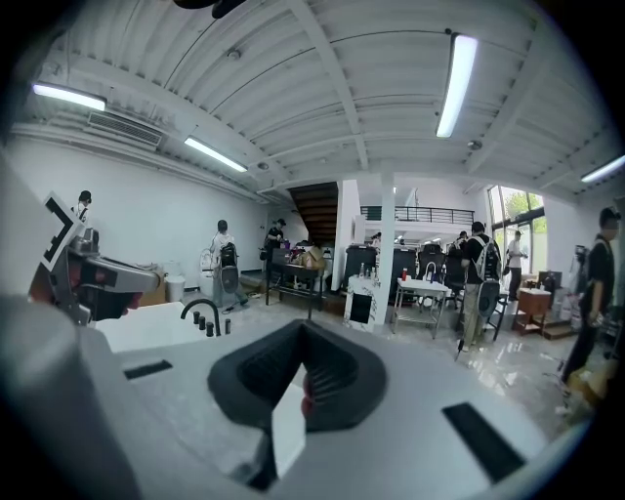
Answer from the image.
The depth of pixel x=324, y=152 is 2.24 meters.
The range from the camera to pixel x=226, y=212 is 3.35 meters.
The picture puts pixel x=396, y=271 at a depth of 2.33 meters.
A string stretched from pixel x=274, y=304 to pixel x=324, y=152 would measure 2.93 meters.
Pixel x=189, y=230 appears at a camera distance of 2.61 meters.
In this image, the depth of pixel x=339, y=204 is roughly 2.81 meters.
